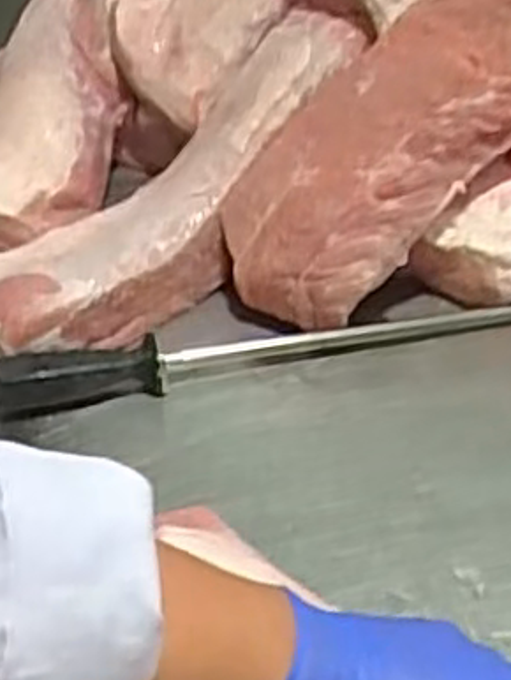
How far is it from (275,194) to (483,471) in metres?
0.262

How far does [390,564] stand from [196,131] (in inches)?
17.46

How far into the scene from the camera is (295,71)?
3.028 ft

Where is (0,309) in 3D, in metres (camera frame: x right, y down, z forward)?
(-0.179, -0.021, 0.801)

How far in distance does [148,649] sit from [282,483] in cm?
35.4

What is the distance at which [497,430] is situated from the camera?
74.9cm

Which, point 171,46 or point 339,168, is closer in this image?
point 339,168

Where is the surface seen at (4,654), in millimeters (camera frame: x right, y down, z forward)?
(-81, 102, 361)

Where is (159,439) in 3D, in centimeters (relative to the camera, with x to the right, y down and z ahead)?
(-6.5, 6.8, 76.7)

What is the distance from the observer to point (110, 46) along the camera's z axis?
3.362 ft

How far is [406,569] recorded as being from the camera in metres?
0.662

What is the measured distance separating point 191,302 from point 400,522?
263 millimetres

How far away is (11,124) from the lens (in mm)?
996

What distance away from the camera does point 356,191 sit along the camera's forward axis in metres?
0.811

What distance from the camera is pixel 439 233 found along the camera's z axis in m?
0.846

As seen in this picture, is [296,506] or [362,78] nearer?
[296,506]

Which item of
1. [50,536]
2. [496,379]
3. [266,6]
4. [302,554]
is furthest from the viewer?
[266,6]

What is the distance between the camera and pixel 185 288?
85.4cm

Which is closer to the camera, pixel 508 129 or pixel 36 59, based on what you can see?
pixel 508 129

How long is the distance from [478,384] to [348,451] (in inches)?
4.65

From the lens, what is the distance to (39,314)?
79.2 cm

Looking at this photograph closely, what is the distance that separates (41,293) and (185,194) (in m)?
0.156

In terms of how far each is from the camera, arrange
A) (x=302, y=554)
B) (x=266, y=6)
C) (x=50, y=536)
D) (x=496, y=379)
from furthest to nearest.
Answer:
(x=266, y=6) → (x=496, y=379) → (x=302, y=554) → (x=50, y=536)
